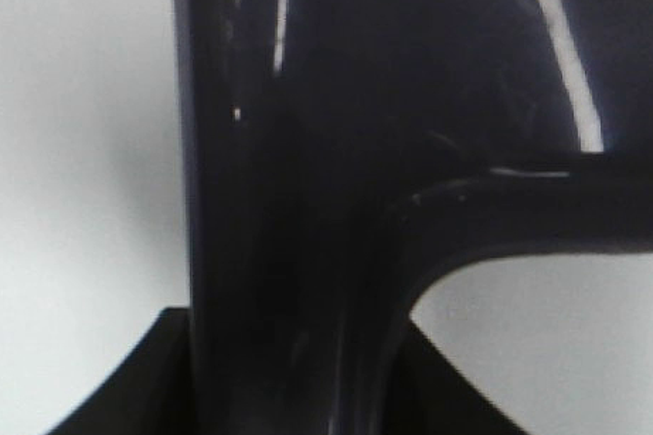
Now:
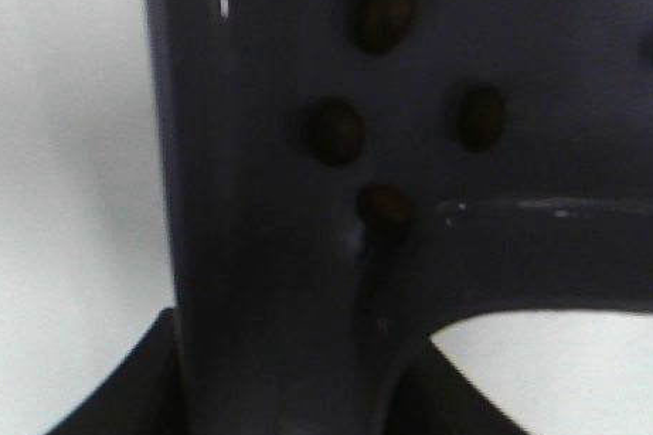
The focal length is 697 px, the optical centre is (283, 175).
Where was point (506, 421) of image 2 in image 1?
on the gripper
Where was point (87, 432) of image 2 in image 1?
on the gripper
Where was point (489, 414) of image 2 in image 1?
on the gripper
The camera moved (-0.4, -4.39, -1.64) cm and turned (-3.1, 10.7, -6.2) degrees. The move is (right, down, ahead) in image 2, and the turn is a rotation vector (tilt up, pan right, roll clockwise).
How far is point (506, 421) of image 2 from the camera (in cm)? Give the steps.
Match in image 1: it moves with the camera, so can't triangulate
Estimated depth: about 8.4 cm
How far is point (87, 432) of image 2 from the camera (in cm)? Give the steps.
Match in image 1: it moves with the camera, so can't triangulate
Estimated depth: about 7.9 cm
